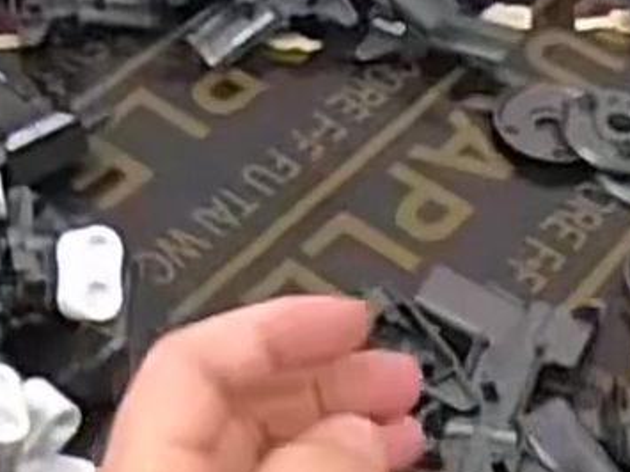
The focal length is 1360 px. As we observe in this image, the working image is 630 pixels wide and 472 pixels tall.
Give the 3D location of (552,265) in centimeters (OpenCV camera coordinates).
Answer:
(8.3, 1.0, 47.3)

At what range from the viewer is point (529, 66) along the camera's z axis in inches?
21.19

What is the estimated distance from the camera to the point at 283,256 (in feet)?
1.549

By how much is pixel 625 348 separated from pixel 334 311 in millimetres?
172

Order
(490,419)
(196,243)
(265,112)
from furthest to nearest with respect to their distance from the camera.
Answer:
(265,112), (196,243), (490,419)

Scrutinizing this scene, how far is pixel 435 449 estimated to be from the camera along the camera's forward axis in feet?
1.322

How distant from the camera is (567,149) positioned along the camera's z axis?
19.85 inches

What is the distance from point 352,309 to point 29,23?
0.256 metres

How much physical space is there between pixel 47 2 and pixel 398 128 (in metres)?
0.146

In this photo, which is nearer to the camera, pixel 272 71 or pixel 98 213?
pixel 98 213

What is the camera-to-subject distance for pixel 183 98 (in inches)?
20.75

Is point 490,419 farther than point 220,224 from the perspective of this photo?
No

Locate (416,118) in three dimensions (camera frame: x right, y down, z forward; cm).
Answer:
(3.9, -4.5, 52.2)

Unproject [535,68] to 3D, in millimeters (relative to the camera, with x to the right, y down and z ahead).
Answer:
(87, -67, 538)

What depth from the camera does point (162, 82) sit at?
530 mm

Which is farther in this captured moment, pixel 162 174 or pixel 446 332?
pixel 162 174

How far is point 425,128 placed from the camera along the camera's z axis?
51.6 cm

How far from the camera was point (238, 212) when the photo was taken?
0.485 m

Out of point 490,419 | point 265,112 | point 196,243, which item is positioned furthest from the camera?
point 265,112

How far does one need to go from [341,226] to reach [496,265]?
5.6 centimetres

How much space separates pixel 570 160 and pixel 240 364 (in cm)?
23.5

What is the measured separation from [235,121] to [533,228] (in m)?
0.121

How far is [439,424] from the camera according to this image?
40.6 cm
